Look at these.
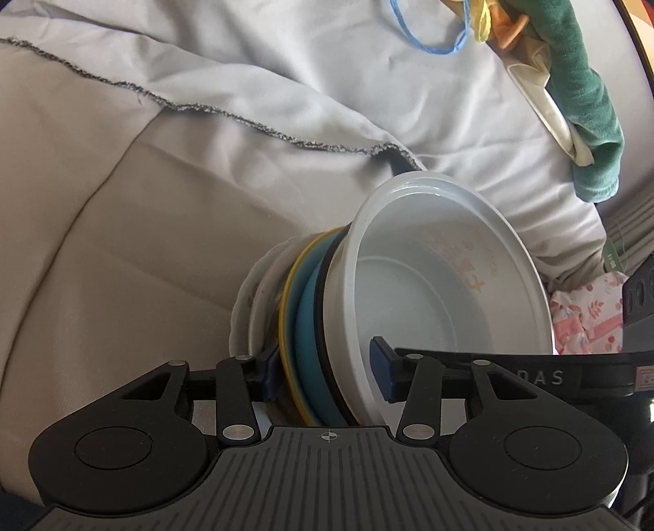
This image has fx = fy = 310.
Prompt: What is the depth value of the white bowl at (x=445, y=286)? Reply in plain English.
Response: The range from the camera to the white bowl at (x=445, y=286) is 7 inches.

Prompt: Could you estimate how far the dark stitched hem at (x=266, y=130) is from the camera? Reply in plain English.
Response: From the viewpoint of this photo, the dark stitched hem at (x=266, y=130) is 13 inches away.

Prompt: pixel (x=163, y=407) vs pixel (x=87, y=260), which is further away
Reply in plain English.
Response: Of pixel (x=163, y=407) and pixel (x=87, y=260), the more distant from the viewpoint is pixel (x=87, y=260).

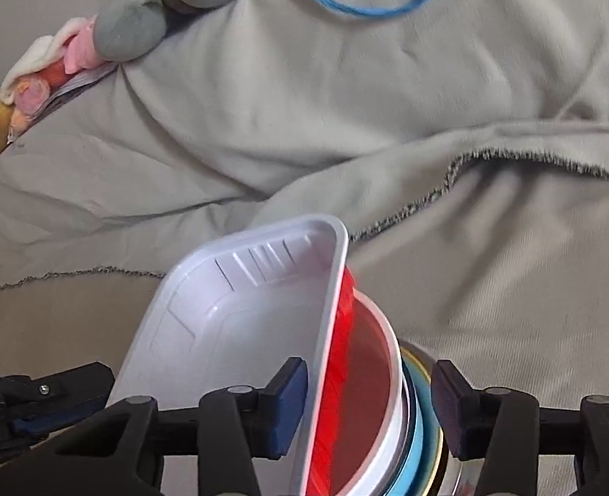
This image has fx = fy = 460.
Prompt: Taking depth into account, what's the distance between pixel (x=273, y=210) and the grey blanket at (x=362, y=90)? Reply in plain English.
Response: A string stretched from pixel (x=273, y=210) to the grey blanket at (x=362, y=90) would measure 7 inches.

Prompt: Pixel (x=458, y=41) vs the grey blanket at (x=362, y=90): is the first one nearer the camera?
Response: yes

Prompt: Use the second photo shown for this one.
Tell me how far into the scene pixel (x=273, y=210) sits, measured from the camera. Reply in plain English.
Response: Pixel (x=273, y=210) sits 23 inches from the camera.

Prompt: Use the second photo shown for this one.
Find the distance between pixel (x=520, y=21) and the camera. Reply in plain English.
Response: The camera sees pixel (x=520, y=21) at a depth of 15 inches.

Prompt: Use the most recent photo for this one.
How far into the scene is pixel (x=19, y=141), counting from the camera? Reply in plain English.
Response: Along the camera's viewing axis, pixel (x=19, y=141) is 35 inches out.

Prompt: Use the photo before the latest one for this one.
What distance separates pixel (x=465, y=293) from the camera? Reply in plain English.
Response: Seen from the camera, pixel (x=465, y=293) lies at a depth of 7 inches.

